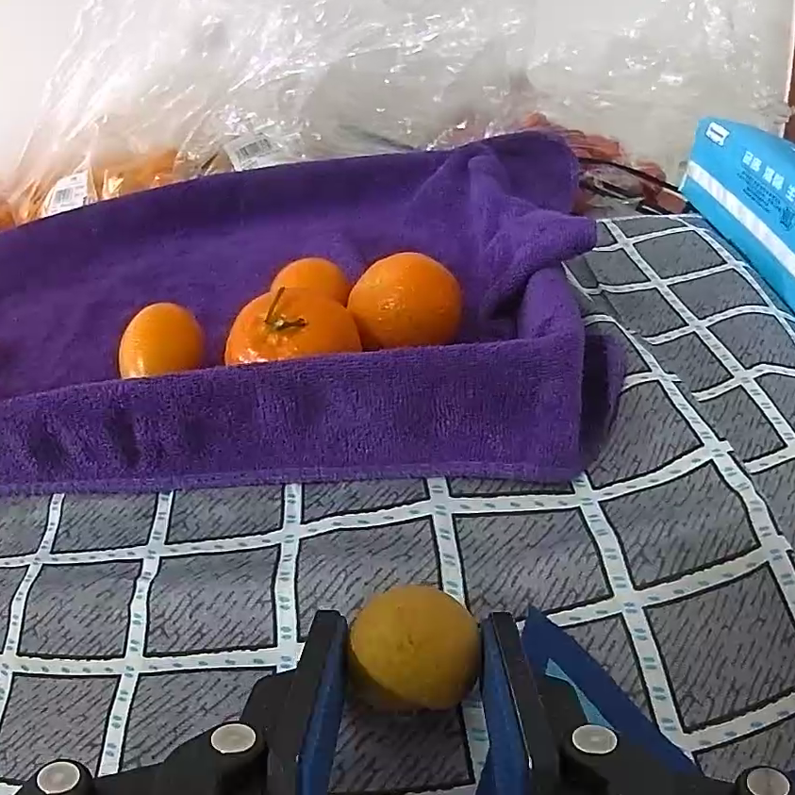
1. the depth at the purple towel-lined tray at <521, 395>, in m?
Roughly 0.153 meters from the viewpoint.
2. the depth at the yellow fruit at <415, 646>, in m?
Roughly 0.105 meters from the viewpoint.
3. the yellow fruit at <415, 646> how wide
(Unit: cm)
Roughly 2.6 centimeters.
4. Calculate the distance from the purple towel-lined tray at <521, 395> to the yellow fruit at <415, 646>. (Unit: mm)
Straight line: 77 millimeters.
